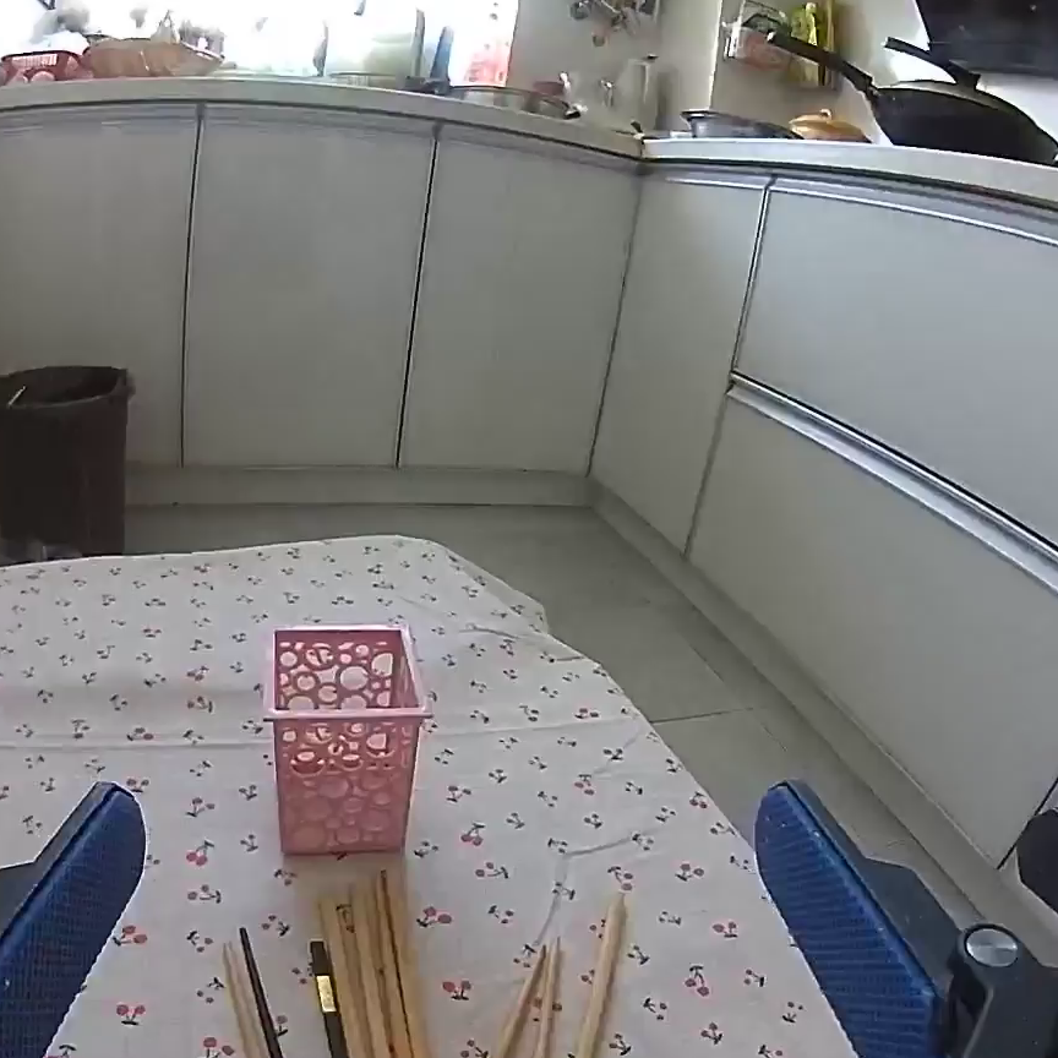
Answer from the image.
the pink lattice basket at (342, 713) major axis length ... 12 cm.
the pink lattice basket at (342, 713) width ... 7 cm.
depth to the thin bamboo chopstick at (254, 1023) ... 28 cm.
